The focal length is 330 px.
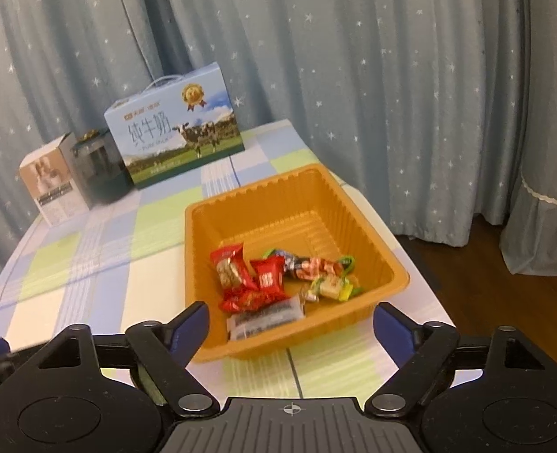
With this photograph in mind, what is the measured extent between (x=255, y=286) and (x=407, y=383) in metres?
0.323

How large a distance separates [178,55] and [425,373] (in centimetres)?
94.3

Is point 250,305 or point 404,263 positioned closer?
point 250,305

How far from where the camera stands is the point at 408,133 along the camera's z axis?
111.6 centimetres

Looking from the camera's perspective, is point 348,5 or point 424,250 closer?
point 348,5

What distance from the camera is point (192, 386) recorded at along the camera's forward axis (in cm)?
6.3

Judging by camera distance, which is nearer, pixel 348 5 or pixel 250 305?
pixel 250 305

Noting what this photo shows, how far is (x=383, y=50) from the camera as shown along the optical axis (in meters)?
0.914

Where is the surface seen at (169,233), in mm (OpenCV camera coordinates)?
(-191, 12, 558)

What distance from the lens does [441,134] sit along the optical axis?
105.0 cm

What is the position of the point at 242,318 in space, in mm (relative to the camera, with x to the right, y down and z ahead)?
(-40, 101, 351)

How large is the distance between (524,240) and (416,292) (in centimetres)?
109.4

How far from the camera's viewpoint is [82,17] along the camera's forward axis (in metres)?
0.672

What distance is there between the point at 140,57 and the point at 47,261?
53.4cm

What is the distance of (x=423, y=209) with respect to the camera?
1.285 meters

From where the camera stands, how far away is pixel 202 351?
0.916ft

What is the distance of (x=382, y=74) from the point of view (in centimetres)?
96.7

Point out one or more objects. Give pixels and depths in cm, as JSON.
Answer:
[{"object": "blue milk carton box", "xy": [176, 133], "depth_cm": 68.6}, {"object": "orange plastic tray", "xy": [385, 250], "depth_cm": 31.7}]
